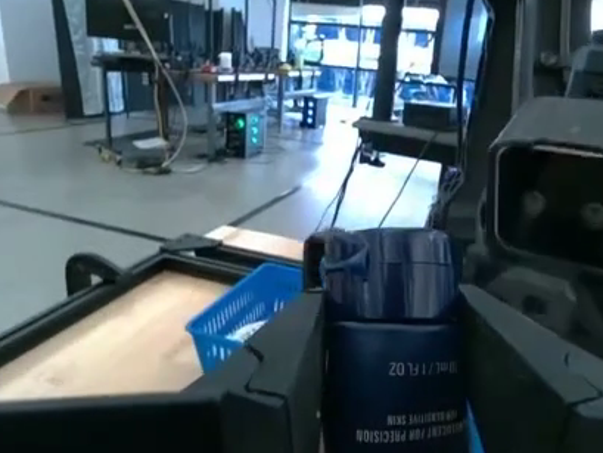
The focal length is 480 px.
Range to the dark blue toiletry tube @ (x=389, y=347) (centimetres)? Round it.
About 9 centimetres
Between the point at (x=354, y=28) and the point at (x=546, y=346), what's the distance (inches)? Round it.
About 212 inches
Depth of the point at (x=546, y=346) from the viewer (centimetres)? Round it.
About 7 centimetres
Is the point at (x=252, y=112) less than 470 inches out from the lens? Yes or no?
Yes
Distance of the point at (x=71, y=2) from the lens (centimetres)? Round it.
About 543 centimetres
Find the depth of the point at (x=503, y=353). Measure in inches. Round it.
About 3 inches
